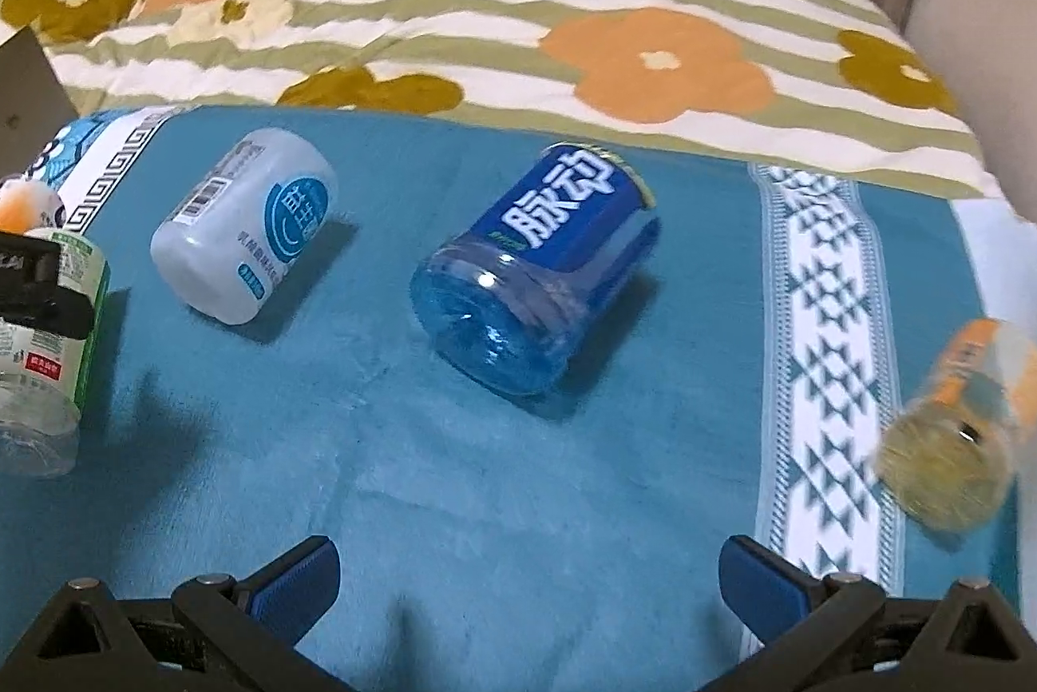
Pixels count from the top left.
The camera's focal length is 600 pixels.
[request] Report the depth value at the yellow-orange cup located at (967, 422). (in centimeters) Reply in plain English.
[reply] From where the picture was taken, the yellow-orange cup located at (967, 422) is about 17.2 cm away.
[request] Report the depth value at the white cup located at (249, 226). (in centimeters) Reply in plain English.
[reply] From where the picture was taken, the white cup located at (249, 226) is about 21.3 cm away.
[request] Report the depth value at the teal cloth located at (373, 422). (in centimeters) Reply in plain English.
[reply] From where the picture was taken, the teal cloth located at (373, 422) is about 23.0 cm away.
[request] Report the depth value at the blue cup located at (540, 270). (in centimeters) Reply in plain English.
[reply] From where the picture was taken, the blue cup located at (540, 270) is about 19.0 cm away.
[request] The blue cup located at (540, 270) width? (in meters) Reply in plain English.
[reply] The blue cup located at (540, 270) has a width of 0.055 m.
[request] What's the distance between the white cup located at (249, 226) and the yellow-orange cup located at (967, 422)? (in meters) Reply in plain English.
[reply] The yellow-orange cup located at (967, 422) lies at a distance from the white cup located at (249, 226) of about 0.284 m.
